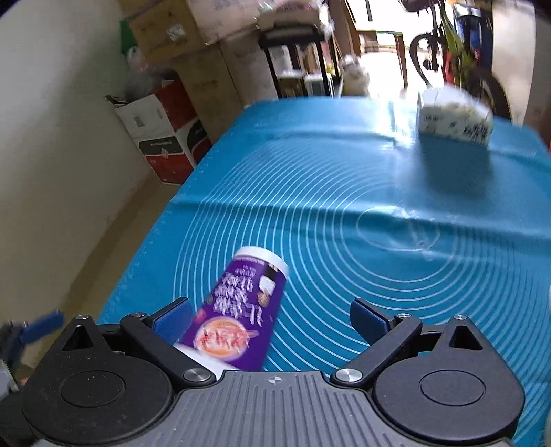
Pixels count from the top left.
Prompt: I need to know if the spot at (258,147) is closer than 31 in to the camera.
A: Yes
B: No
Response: A

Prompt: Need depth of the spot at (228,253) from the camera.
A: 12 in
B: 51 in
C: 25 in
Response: A

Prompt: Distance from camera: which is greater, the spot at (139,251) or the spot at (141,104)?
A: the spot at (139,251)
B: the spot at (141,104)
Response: B

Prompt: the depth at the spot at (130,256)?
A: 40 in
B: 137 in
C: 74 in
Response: A

